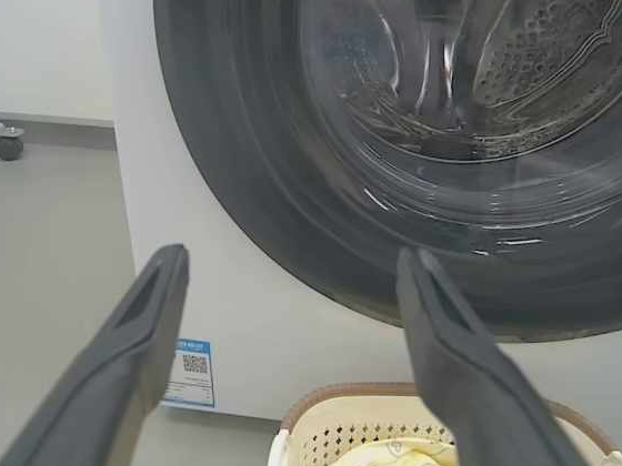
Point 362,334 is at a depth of fifty-one centimetres.
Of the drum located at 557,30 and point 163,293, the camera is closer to point 163,293.
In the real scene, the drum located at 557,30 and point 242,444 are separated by fifty centimetres, point to point.
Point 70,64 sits one hundred seven centimetres from the camera.
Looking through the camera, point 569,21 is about thirty-eight centimetres away.
